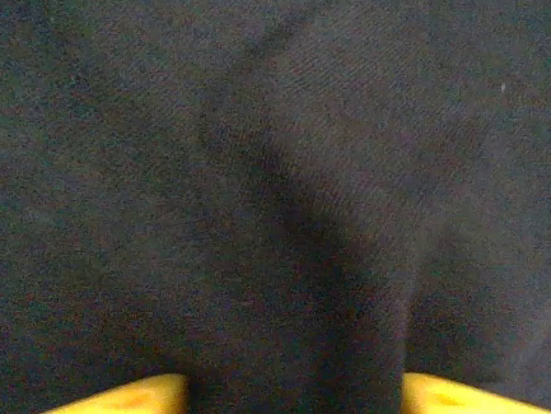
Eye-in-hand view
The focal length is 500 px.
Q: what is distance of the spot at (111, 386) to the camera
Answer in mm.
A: By my estimate, the spot at (111, 386) is 96mm from the camera.
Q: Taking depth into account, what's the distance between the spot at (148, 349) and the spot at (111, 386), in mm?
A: Between the spot at (148, 349) and the spot at (111, 386), the distance is 16mm.
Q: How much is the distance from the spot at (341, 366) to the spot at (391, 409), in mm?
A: Going straight from the spot at (341, 366) to the spot at (391, 409) covers 11mm.
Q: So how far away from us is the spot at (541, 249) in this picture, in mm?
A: Looking through the camera, the spot at (541, 249) is about 97mm away.
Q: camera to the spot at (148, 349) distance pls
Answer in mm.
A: The camera is separated from the spot at (148, 349) by 87mm.
